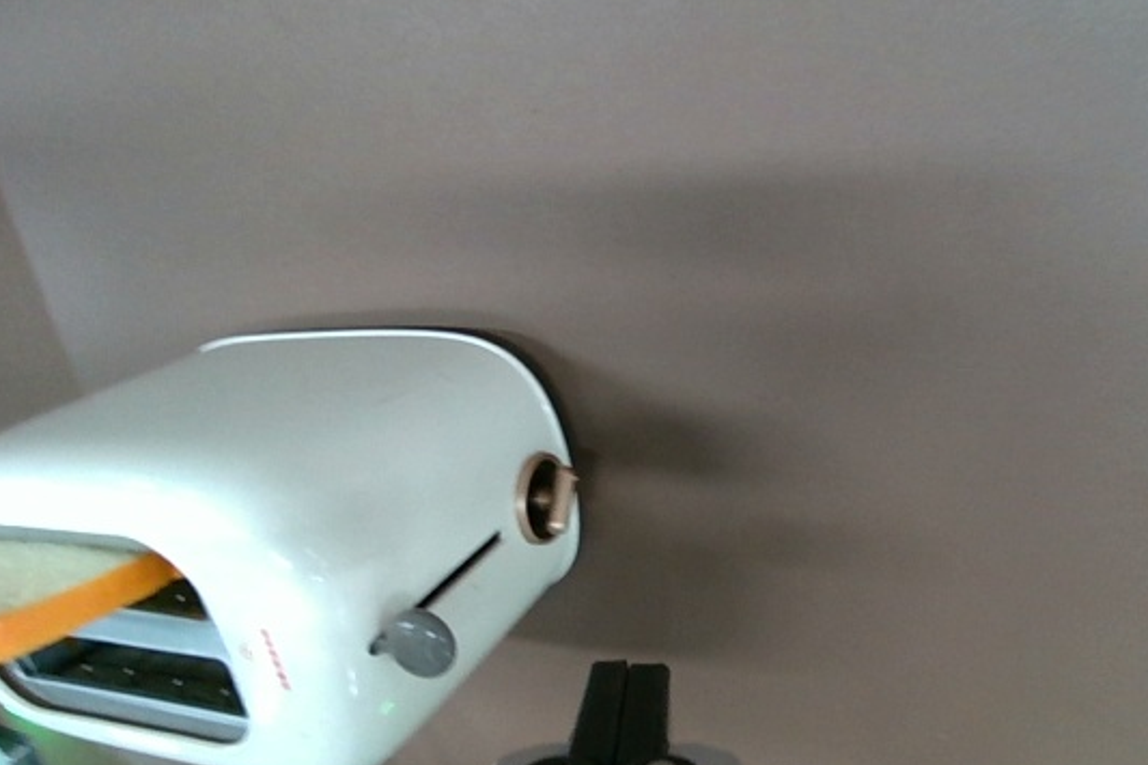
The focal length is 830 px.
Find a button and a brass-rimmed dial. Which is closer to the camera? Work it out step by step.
Button: pixel (423, 641), depth ~ 26.1 cm
Brass-rimmed dial: pixel (552, 492), depth ~ 35.4 cm
Depths: 26.1 < 35.4
Answer: button
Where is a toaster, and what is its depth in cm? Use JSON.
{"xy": [317, 522], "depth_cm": 25.7}
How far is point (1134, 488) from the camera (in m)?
0.31
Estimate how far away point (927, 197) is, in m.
0.29
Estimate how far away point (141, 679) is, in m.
0.33
